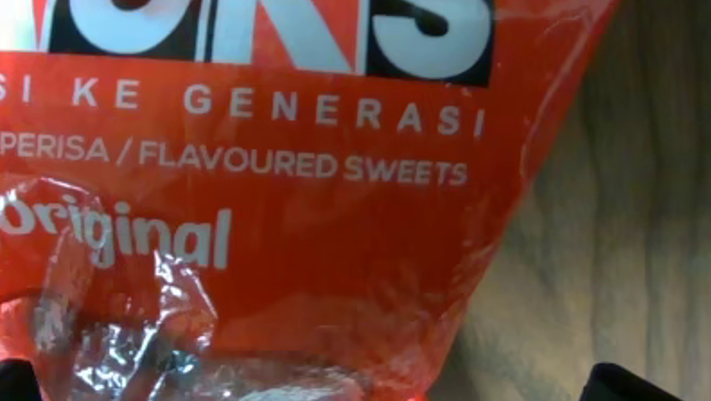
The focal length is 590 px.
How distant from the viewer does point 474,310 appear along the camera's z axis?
13.5 centimetres

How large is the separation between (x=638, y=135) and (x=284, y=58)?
73 mm

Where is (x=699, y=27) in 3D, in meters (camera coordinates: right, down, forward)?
(0.056, -0.028, 0.099)

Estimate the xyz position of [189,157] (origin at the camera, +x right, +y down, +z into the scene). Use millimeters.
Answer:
(-21, -6, 73)

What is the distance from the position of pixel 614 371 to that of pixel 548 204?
3.7 cm

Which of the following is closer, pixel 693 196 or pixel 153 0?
pixel 153 0

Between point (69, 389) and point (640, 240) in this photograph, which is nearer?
point (69, 389)

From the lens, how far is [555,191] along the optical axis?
117mm

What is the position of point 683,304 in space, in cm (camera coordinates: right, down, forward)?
(7.5, 2.4, 14.1)

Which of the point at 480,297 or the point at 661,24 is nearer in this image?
the point at 661,24

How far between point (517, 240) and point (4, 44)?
0.099 m

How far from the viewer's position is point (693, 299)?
0.141 meters

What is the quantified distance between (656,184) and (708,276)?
0.033 metres

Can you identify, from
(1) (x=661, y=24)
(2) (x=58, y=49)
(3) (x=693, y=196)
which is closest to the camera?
(2) (x=58, y=49)

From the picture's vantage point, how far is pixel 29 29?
0.067 metres

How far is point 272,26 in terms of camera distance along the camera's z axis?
0.070 meters

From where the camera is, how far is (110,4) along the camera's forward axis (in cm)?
6.8

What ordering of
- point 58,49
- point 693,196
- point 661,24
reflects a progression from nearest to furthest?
point 58,49 → point 661,24 → point 693,196

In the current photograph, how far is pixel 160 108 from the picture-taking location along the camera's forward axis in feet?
0.232

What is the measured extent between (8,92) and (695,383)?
17.3 centimetres

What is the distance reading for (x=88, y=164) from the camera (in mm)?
72

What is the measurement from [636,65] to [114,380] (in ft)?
0.326

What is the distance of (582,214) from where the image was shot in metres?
0.121
